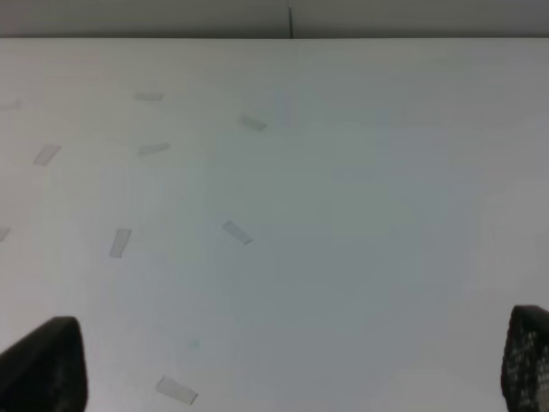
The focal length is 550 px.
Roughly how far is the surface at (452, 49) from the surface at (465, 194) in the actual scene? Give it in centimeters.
21.4 cm
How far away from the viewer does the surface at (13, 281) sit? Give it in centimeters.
44.6 cm
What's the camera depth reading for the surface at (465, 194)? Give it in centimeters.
47.7 cm
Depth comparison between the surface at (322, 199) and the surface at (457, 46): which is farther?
the surface at (457, 46)
